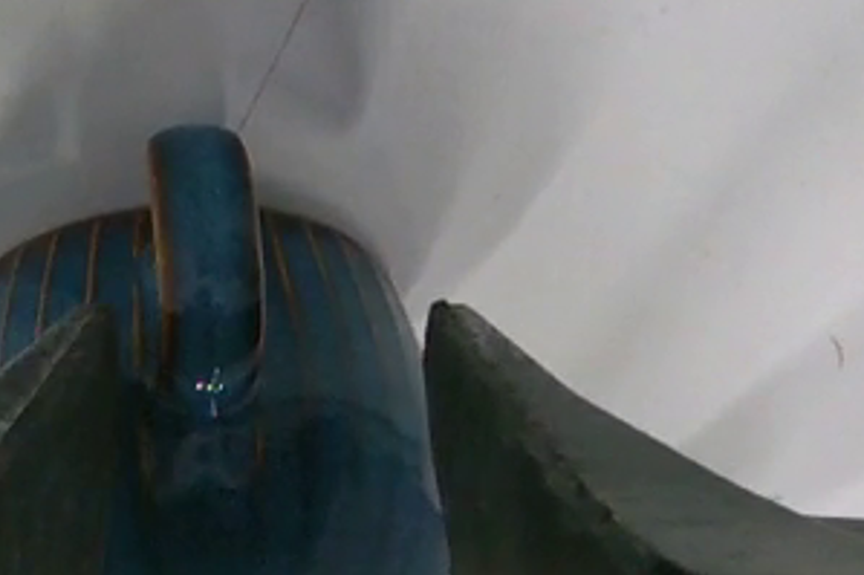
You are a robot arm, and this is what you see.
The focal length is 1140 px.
Query: real length of the dark handle at (x=203, y=215)?
(A) 4.0cm
(B) 6.2cm
(C) 2.6cm
(D) 9.6cm
Result: (A)
Query: Width across the dark handle at (x=203, y=215), please.
Result: 1.4cm
Query: How far is it from the dark handle at (x=203, y=215) over to the dark blue mug at (x=275, y=541)?
(A) 8.4cm
(B) 15.5cm
(C) 4.6cm
(D) 2.5cm
Result: (C)
Query: From the camera, how far is the dark handle at (x=203, y=215)?
(A) 15.2cm
(B) 31.8cm
(C) 7.2cm
Result: (A)
Query: Estimate how far from the lens the dark blue mug at (x=275, y=541) is.
(A) 9.4cm
(B) 15.4cm
Result: (B)
